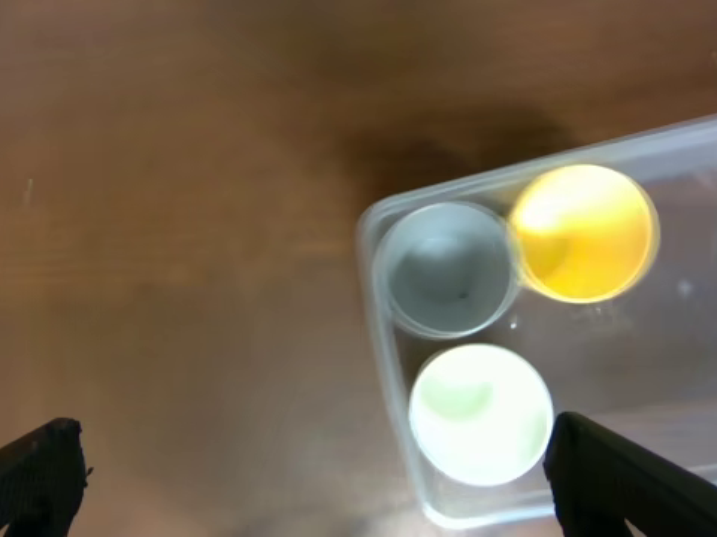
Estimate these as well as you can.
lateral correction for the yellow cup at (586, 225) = Right
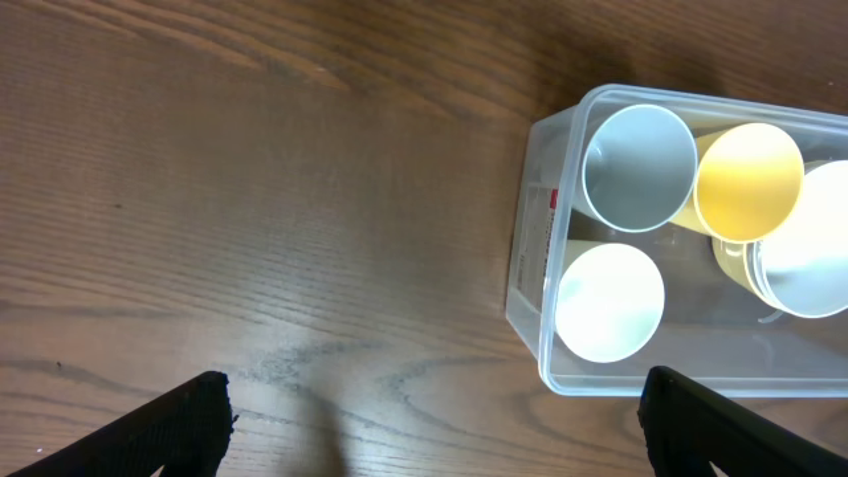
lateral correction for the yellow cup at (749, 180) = Right
